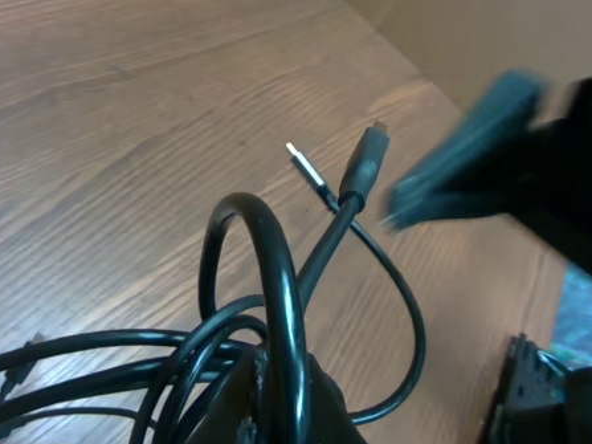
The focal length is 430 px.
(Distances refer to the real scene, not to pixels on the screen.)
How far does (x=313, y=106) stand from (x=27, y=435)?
20.40 inches

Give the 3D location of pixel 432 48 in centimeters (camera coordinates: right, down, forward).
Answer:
(26.6, -33.9, 84.1)

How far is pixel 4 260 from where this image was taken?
1.122 feet

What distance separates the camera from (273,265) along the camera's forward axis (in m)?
0.082

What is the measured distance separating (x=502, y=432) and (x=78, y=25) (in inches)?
25.92

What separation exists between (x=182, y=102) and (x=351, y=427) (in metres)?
0.514

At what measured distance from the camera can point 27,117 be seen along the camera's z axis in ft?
1.363

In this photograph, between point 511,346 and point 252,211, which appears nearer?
point 252,211

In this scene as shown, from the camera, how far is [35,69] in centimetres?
44.8

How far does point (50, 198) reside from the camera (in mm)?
386

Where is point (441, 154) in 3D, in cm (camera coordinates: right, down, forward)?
(5.4, -2.5, 16.0)

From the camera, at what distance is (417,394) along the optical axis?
464 millimetres

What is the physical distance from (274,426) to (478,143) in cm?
13.4

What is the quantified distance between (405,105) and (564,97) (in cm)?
28.0

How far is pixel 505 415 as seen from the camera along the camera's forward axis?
1.531 feet

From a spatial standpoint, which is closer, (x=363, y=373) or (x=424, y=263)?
(x=363, y=373)

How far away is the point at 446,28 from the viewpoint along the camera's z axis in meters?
0.809

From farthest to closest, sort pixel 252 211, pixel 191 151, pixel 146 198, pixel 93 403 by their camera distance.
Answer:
1. pixel 191 151
2. pixel 146 198
3. pixel 93 403
4. pixel 252 211

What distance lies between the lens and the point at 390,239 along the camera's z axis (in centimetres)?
56.9

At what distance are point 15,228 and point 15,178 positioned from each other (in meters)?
0.052

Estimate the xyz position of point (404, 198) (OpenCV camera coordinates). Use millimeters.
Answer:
(40, -9, 158)

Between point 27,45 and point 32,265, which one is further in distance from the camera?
point 27,45

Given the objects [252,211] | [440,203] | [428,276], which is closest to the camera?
[252,211]
